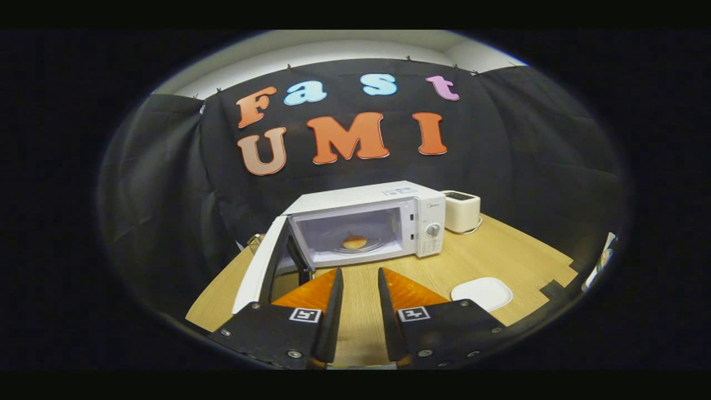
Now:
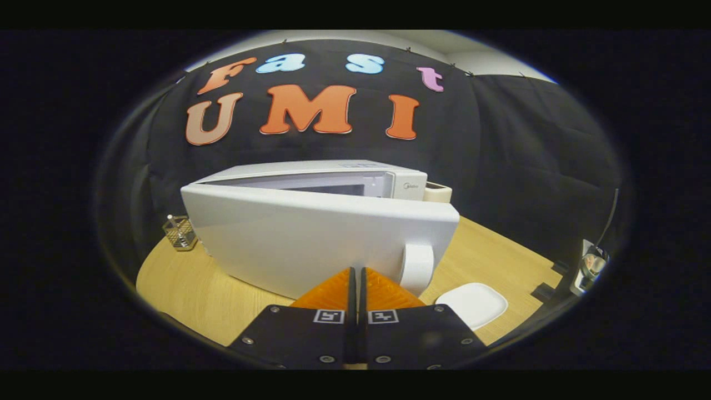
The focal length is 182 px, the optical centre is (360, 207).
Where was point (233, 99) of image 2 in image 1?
[279, 133]
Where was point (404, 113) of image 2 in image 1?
[431, 129]
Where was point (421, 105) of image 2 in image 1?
[444, 118]
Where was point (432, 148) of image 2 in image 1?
[464, 158]
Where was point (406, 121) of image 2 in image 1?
[434, 137]
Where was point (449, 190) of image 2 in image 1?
[477, 199]
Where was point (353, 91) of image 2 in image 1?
[380, 116]
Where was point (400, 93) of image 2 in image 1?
[421, 110]
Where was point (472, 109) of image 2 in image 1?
[494, 111]
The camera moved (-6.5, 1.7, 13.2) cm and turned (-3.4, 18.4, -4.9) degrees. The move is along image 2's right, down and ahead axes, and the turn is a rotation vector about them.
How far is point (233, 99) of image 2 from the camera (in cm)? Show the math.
Same point in image 1: (279, 133)
Lens distortion: too large to triangulate
Depth by eye ≈ 46.8 cm
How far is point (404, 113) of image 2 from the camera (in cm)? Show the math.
Same point in image 1: (431, 129)
Lens distortion: too large to triangulate
Depth by eye ≈ 71.8 cm
